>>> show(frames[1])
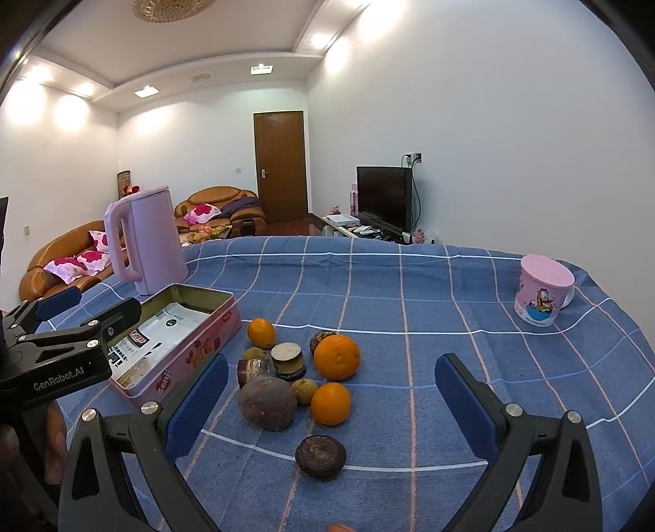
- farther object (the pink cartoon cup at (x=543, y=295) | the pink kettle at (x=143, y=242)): the pink kettle
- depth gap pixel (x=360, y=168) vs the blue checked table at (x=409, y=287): 1603 mm
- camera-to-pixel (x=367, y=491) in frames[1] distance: 136 mm
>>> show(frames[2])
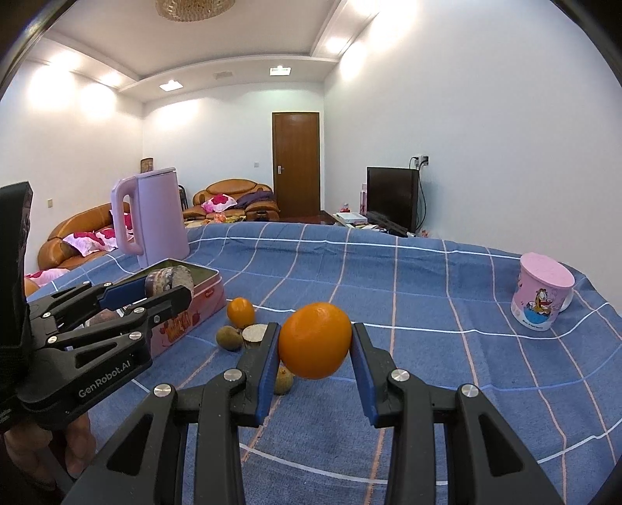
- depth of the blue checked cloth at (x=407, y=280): 364 mm
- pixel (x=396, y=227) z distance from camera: 1678 mm
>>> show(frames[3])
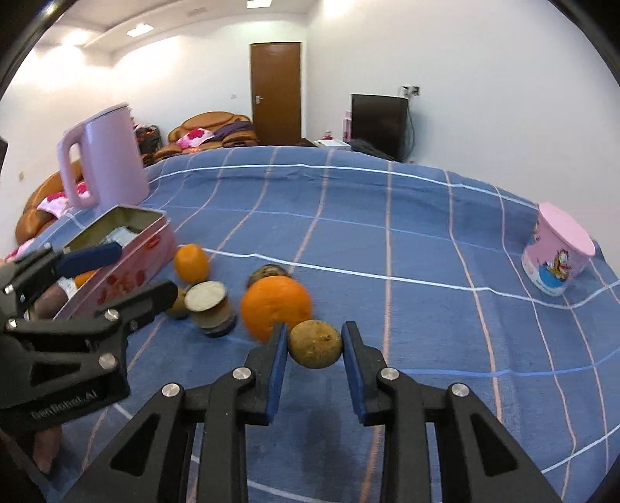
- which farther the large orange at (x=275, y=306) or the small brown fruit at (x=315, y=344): the large orange
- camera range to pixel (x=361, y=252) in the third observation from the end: 449 mm
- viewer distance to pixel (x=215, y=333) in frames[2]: 259 mm
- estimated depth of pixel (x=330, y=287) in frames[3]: 203 mm
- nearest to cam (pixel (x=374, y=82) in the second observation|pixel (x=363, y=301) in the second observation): pixel (x=363, y=301) in the second observation
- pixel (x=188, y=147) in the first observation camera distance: 3296 mm
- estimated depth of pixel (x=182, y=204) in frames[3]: 339 mm
